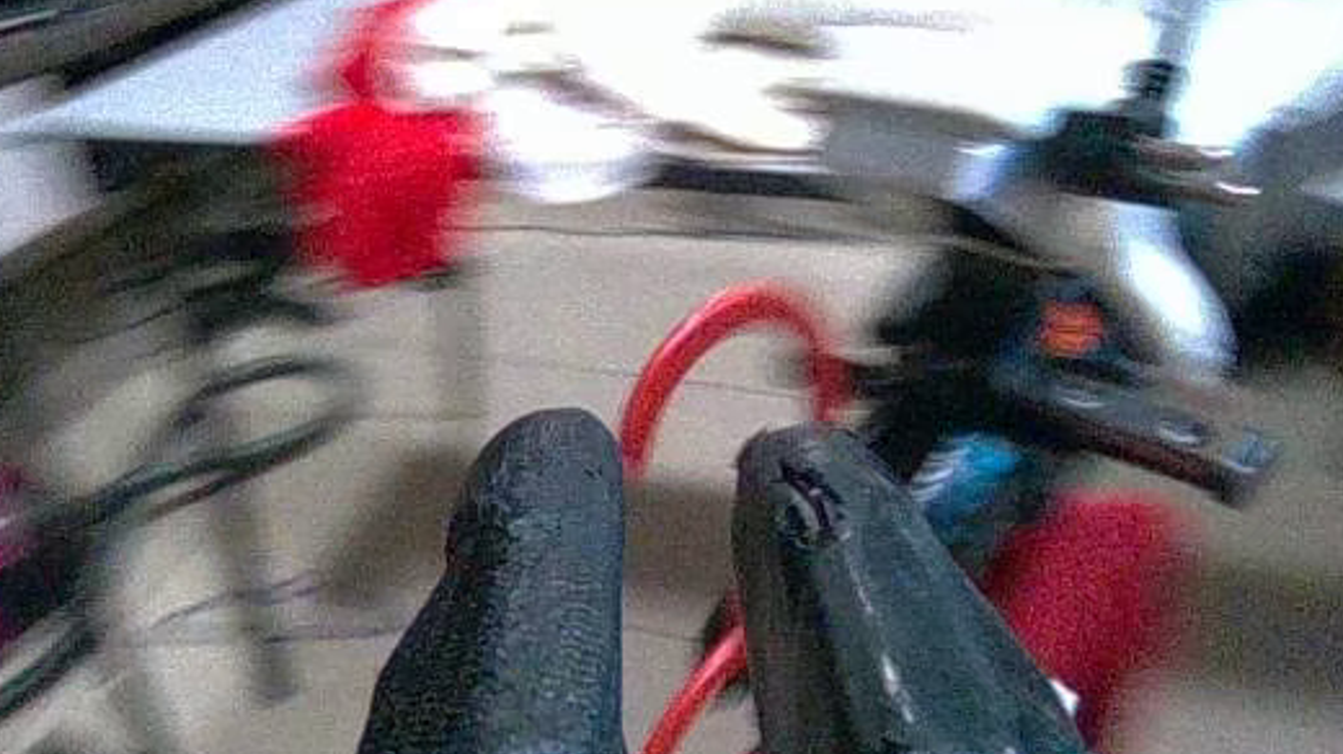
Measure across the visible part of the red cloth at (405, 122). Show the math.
True span ≈ 11.9 cm
Edges: (298, 122), (476, 122)
Span in pixels = 476 - 298 = 178 px
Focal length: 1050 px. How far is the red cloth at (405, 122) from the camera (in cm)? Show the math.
Depth = focal length · true span / span in pixels = 1050 · 11.9 / 178 = 70.2 cm
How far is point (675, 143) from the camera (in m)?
0.692
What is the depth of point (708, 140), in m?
0.695
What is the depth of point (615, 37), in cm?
73.1
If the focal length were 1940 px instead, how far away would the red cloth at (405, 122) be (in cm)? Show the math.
Depth = focal length · true span / span in pixels = 1940 · 11.9 / 178 = 129.7 cm
